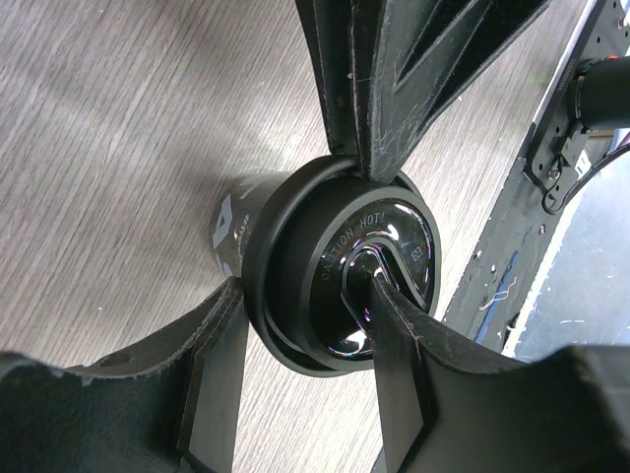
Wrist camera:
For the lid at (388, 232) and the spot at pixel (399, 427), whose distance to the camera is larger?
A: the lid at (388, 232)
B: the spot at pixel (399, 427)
A
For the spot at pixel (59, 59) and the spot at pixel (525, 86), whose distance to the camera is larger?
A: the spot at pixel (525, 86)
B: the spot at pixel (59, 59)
A
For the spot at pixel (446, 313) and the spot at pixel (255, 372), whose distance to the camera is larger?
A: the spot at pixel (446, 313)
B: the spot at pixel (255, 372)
A
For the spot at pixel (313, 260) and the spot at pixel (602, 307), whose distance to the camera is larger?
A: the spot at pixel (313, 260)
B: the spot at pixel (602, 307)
B
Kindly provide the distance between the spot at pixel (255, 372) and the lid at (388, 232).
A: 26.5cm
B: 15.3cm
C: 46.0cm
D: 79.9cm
B
